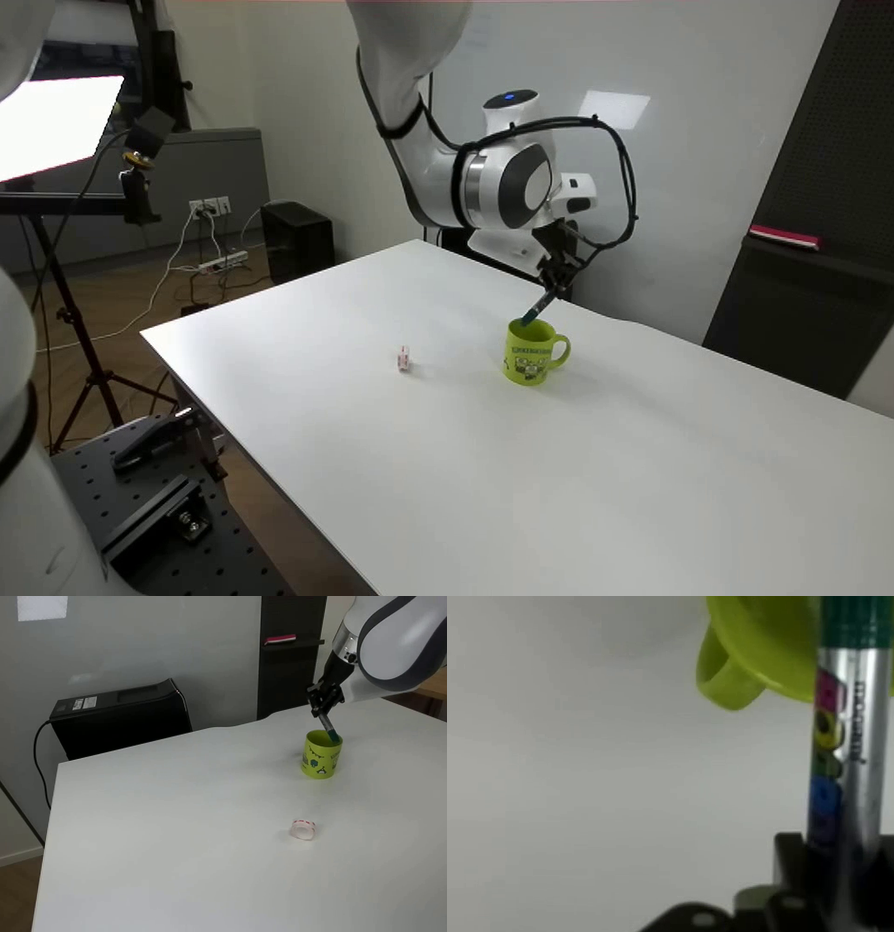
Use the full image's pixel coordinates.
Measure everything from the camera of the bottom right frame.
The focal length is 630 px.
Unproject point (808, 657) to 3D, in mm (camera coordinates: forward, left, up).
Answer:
(226, -50, 38)

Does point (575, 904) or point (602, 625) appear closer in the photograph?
point (602, 625)

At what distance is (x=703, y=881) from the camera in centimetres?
45.1

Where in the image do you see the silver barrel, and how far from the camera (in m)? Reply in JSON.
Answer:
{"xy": [867, 774], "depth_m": 0.143}

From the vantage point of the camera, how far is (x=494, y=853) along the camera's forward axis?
0.446 m

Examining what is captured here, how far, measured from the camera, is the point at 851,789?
0.470 feet

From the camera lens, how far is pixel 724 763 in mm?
368

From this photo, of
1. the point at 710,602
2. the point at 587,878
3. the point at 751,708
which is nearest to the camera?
the point at 710,602

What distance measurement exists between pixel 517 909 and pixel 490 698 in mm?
203

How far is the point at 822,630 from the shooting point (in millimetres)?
143

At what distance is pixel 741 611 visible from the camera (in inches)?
8.56

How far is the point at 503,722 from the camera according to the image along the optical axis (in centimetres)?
36.2

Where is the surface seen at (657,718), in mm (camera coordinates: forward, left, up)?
(350, 7, 25)

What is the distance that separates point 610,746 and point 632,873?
0.120m

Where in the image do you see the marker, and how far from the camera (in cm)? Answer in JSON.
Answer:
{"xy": [853, 738], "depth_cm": 14.1}

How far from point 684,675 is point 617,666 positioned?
3.5 cm

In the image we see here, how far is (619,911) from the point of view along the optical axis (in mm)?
485

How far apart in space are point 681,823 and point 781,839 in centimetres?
25.0

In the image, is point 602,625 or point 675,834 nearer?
point 602,625
